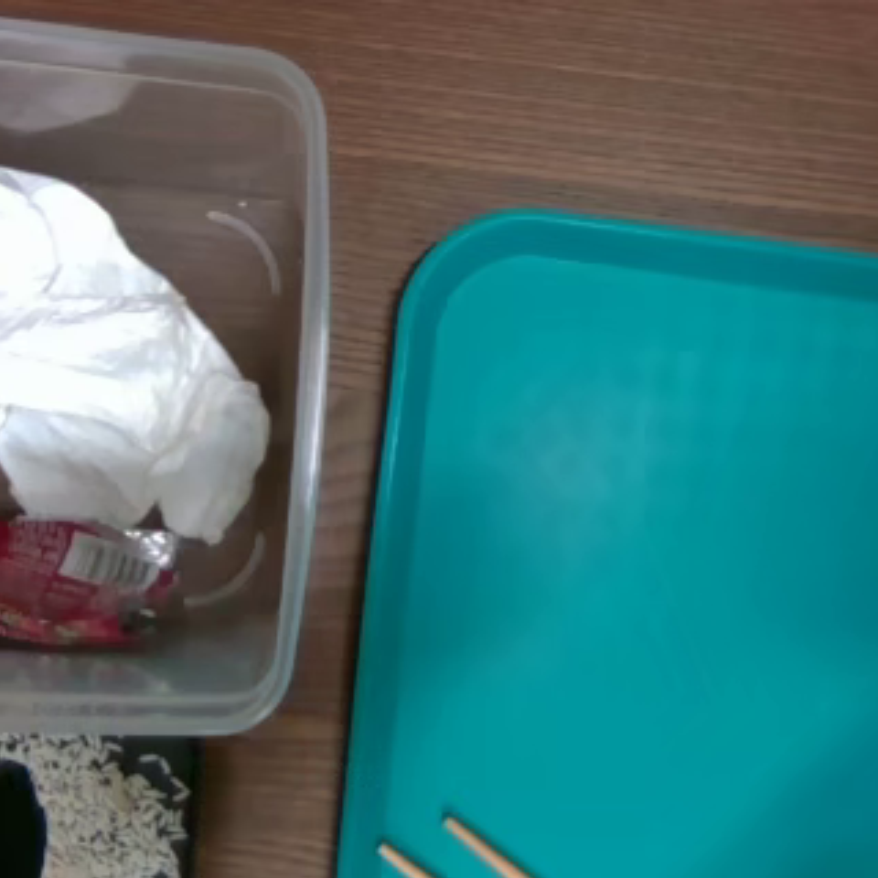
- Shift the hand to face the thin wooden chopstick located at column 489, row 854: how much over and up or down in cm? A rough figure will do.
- Right by 1 centimetre; down by 20 centimetres
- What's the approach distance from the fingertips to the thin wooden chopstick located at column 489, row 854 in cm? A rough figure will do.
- 18 centimetres
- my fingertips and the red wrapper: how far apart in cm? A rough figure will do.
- 26 centimetres
